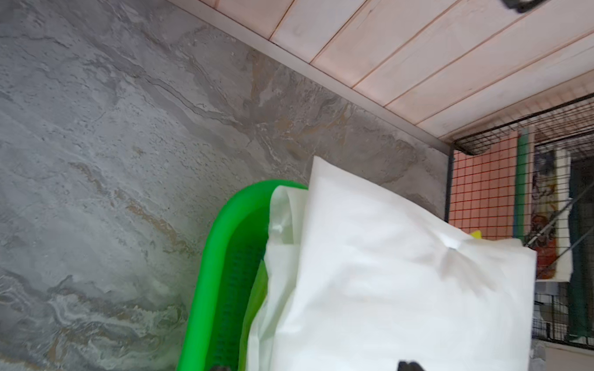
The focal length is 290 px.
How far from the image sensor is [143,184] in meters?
0.28

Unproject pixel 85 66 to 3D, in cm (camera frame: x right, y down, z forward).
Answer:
(-18.7, -9.8, 28.1)

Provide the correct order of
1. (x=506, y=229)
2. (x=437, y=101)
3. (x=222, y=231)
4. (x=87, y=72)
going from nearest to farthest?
(x=222, y=231) < (x=87, y=72) < (x=506, y=229) < (x=437, y=101)

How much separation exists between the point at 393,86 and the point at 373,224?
302 millimetres

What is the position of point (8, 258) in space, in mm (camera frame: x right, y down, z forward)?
(-218, 53, 235)

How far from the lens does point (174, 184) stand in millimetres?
297

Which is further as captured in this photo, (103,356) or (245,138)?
(245,138)

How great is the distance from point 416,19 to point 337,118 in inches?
5.51

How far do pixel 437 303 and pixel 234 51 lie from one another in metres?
0.32

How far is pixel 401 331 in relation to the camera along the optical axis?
20.2 cm

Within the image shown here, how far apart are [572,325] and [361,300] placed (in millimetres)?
514

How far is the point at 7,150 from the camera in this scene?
0.809 ft

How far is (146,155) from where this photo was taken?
0.952ft

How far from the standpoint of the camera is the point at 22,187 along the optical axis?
9.70 inches

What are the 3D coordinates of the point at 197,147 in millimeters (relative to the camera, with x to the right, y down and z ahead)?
(-101, -36, 313)

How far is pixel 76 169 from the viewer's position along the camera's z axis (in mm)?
264

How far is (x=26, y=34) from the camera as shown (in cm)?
26.6

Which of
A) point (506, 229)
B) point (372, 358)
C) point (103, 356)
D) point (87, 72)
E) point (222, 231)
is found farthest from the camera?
point (506, 229)

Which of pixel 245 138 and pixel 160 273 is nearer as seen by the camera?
pixel 160 273

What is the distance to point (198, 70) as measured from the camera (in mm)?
328

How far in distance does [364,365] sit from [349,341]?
2.0cm

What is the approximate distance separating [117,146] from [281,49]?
0.22m

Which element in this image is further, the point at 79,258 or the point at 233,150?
the point at 233,150
